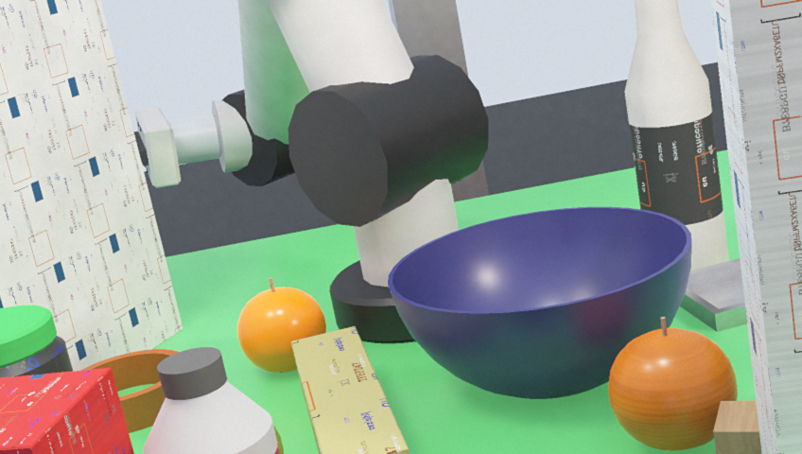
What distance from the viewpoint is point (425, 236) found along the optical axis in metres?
0.88

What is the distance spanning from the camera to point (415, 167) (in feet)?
2.79

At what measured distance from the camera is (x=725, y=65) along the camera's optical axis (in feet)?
1.64

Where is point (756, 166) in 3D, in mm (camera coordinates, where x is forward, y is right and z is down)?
(481, 140, -24)

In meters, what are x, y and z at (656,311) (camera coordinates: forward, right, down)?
(0.699, 0.147, 0.049)

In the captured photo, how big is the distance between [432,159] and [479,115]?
0.189 feet

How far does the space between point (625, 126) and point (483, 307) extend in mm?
3574

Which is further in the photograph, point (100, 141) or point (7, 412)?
point (100, 141)

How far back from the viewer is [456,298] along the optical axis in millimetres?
830

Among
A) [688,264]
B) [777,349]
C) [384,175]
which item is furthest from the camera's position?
[384,175]

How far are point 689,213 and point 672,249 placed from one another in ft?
0.37

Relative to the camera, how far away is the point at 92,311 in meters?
0.90

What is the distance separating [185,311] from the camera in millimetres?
1038

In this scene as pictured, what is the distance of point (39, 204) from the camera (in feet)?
2.83

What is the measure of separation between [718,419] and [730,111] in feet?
0.58

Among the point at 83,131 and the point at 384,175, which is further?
the point at 83,131

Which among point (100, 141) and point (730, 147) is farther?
point (100, 141)

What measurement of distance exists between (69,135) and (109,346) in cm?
16.1

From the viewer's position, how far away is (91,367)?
87.7cm

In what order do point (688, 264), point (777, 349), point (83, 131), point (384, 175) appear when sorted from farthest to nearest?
point (83, 131) > point (384, 175) > point (688, 264) > point (777, 349)

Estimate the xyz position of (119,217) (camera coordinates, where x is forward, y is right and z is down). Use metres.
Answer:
(0.932, -0.215, -0.008)

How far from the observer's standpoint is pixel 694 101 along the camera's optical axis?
864 millimetres

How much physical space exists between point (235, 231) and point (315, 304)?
10.143ft
